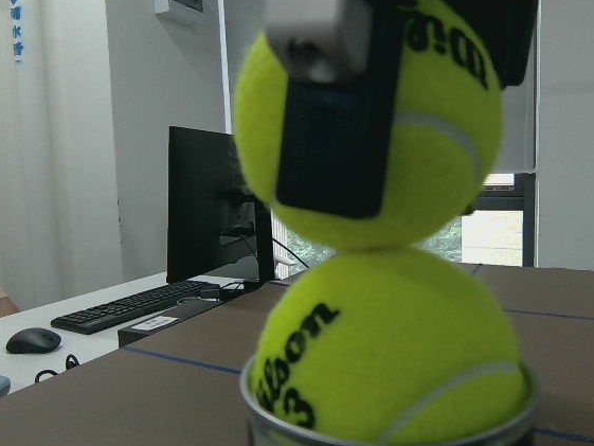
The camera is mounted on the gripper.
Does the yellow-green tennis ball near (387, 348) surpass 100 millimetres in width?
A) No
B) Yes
A
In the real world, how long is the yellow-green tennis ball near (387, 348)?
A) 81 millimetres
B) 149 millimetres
A
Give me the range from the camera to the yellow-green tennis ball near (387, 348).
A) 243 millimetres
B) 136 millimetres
B
